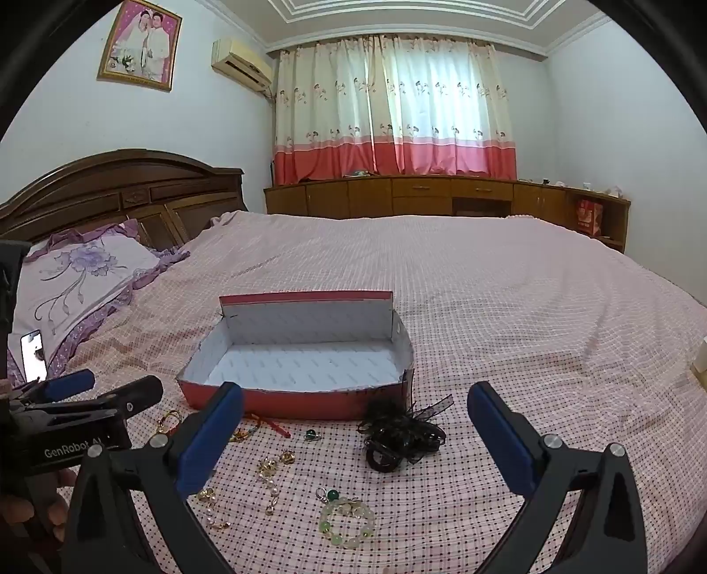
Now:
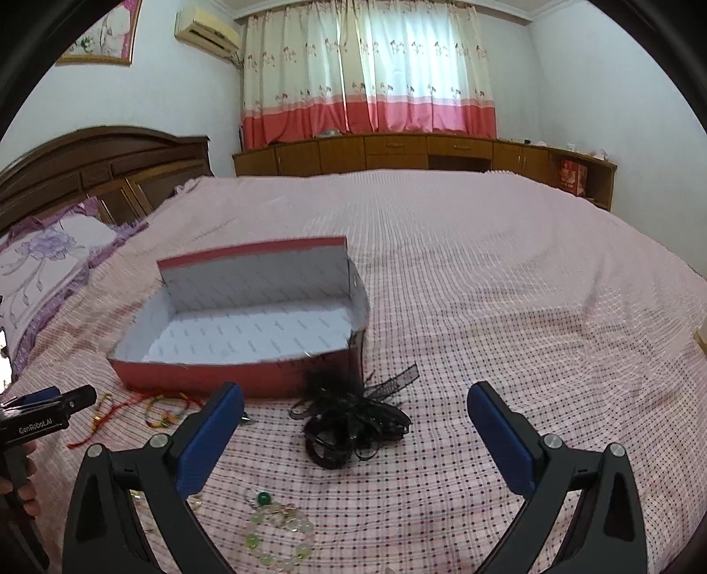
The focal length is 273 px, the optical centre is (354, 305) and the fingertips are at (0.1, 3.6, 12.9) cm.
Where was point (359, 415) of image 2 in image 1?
[409, 430]
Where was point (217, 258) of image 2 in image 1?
[277, 300]
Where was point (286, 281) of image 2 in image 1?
[338, 325]
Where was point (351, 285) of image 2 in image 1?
[394, 332]
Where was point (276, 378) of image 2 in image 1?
[342, 405]
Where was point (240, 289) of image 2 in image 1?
[296, 328]
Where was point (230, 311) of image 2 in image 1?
[286, 347]
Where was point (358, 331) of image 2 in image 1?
[407, 370]
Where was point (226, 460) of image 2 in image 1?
[298, 467]
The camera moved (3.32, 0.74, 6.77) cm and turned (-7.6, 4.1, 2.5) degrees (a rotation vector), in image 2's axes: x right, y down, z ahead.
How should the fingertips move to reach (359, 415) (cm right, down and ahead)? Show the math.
Same point in image 1: (409, 430)
Lens distortion: too large to triangulate
Depth ≈ 16.7 cm
Right of the camera ≈ 0.3 cm
Down from the camera ≈ 7.1 cm
Offset = (right, down, depth) - fingertips = (0.3, 7.1, 16.7) - (0.1, 3.6, 12.9) = (0.2, 3.5, 3.8) cm
Between the fingers? no
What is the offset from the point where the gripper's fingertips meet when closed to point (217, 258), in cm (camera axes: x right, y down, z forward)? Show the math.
Same point in image 1: (277, 300)
Lens distortion: too large to triangulate
Depth ≈ 30.7 cm
Right of the camera ≈ -17.3 cm
Down from the camera ≈ -5.9 cm
Offset = (right, down, depth) - fingertips = (-17.3, -5.9, 30.7) - (0.1, 3.6, 12.9) = (-17.4, -9.5, 17.8) cm
Between the fingers? no
